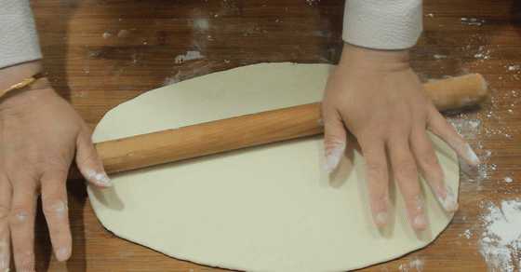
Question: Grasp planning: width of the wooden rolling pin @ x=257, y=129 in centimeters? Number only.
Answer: 2.7

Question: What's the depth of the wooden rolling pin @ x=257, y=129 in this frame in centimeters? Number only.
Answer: 75.3

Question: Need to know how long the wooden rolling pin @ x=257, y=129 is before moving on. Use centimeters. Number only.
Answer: 40.0

